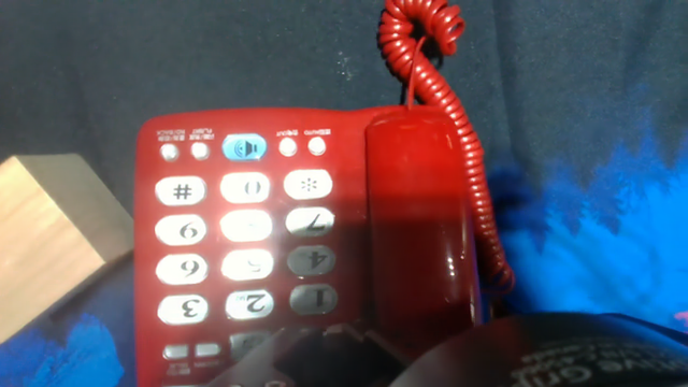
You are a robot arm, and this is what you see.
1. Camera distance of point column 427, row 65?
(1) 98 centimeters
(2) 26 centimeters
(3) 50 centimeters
(2)
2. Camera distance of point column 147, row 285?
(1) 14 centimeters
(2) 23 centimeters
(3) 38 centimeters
(2)
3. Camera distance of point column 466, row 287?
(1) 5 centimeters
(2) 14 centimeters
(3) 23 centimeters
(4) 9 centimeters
(3)
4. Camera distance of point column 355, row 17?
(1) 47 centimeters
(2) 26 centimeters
(2)
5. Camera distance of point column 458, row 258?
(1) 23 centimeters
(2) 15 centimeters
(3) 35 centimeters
(1)
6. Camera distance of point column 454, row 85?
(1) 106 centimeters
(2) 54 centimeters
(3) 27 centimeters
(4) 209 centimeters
(3)
